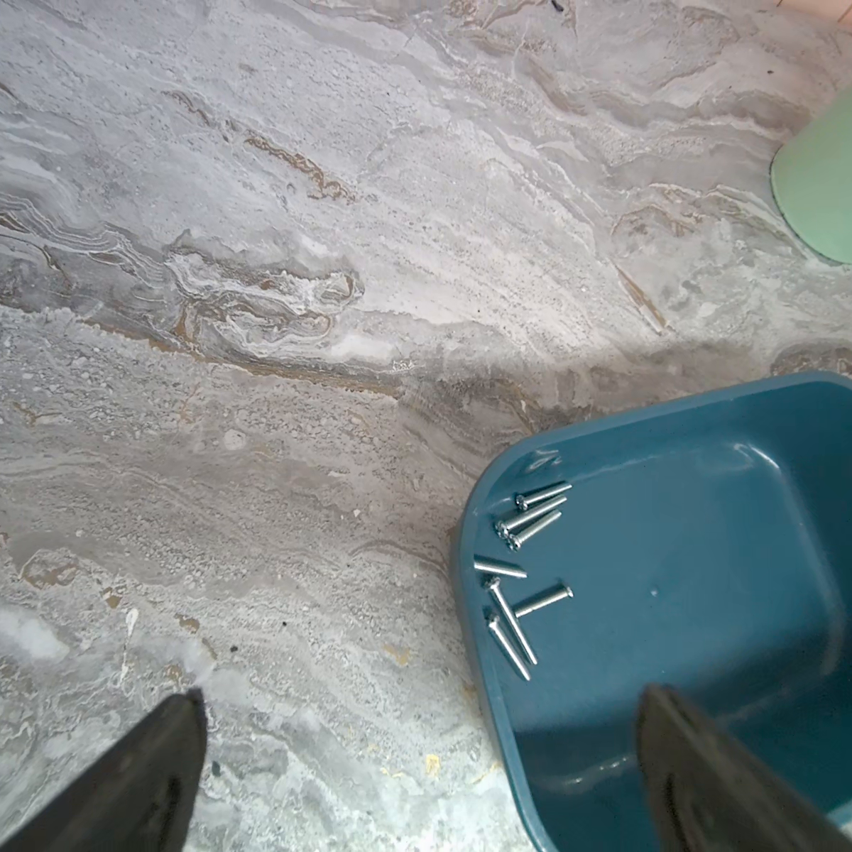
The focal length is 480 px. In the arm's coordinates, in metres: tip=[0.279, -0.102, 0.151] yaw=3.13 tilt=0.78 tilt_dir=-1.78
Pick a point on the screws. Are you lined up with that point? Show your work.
Screws: pixel (544, 601)
Where the gripper would land if lowered vertically: (364, 637)
Error right in the picture ≈ 0.091 m
Error up in the picture ≈ 0.015 m
Picture right, in the arm's axes = (cos(yaw), sin(yaw)) = (cos(3.13), sin(3.13)) = (-1.000, 0.012)
Picture up, in the arm's axes = (-sin(yaw), cos(yaw)) = (-0.012, -1.000)
Move = error right × picture right + error up × picture up = 0.091 × (-1.000, 0.012) + 0.015 × (-0.012, -1.000) = (-0.091, -0.014) m
New position = tip + move = (0.279, -0.102) + (-0.091, -0.014) = (0.188, -0.116) m
Distance to move = √((-0.091)² + (-0.014)²) = 0.092 m
Lined up (within 0.02 m)? 0.092 ≥ 0.02, so no
